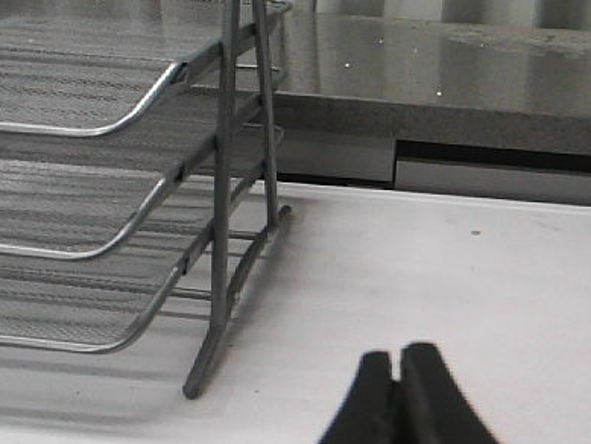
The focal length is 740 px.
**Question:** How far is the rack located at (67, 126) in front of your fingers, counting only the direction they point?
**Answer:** 0.265m in the pointing direction.

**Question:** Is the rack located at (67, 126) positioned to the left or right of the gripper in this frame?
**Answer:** Left for the rack located at (67, 126).

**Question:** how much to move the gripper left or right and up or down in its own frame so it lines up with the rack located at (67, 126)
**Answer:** Go 0.163m left and 0.025m down.

